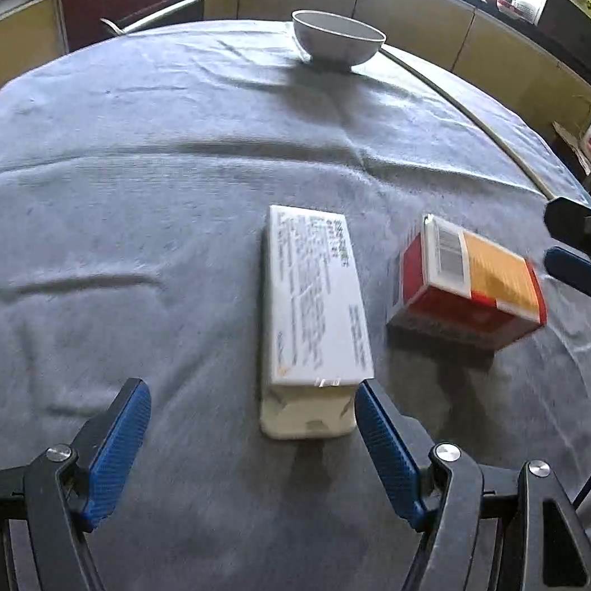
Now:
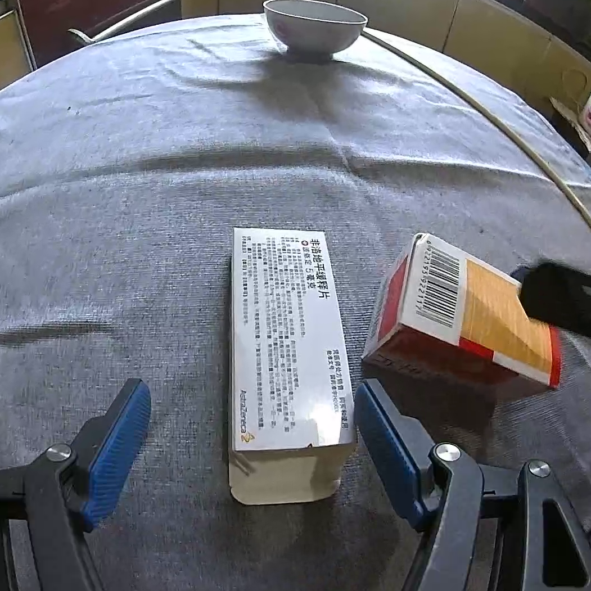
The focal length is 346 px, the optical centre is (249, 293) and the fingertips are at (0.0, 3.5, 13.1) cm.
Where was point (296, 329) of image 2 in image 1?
[323, 287]
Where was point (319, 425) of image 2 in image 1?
[342, 365]
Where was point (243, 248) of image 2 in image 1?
[279, 221]
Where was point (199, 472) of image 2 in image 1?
[234, 408]
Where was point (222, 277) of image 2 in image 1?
[257, 245]
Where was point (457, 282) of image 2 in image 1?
[461, 250]
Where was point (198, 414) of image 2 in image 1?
[235, 356]
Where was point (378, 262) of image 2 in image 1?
[388, 246]
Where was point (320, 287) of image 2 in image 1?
[342, 257]
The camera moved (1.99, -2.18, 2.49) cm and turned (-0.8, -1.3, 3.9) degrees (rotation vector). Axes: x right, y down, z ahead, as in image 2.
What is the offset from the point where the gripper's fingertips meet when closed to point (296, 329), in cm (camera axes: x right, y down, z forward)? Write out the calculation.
In image 1: (323, 287)
Lens distortion: small
With the camera's turn undone = (323, 287) rotated by (0.8, 1.3, -3.9) degrees = (331, 277)
Disparity in y = 277 − 329 = -52 px
Pixels from centre = 277 − 293 = -16 px
Depth = (focal length × move down − pixels from centre × move ahead) ÷ disparity = (346 × (-2.18) − (-16) × 2.49) ÷ (-52) = (-754.28 − (-39.84)) ÷ (-52) = -714.44 ÷ (-52) = 13.7 cm
Right of the camera = (x − centre x) × depth ÷ focal length = (296 − 249) × 13.7 ÷ 346 = 1.9 cm
Down from the camera = (y − centre y) × depth ÷ focal length = (329 − 293) × 13.7 ÷ 346 = 1.4 cm
Offset = (right, down, depth) − fingertips = (1.9, 1.4, 13.7) − (0.0, 3.5, 13.1) = (1.9, -2.1, 0.6) cm
If I closed now, would that point be between the fingertips? no
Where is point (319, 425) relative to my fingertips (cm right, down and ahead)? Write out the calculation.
In image 1: (342, 365)
Lens distortion: too large to triangulate
Depth by eye ≈ 11.7 cm
Right of the camera ≈ 2.5 cm
Down from the camera ≈ 4.8 cm
Offset = (right, down, depth) − fingertips = (2.5, 4.8, 11.7) − (0.0, 3.5, 13.1) = (2.5, 1.3, -1.4) cm
If I closed now, would that point be between the fingertips? maybe
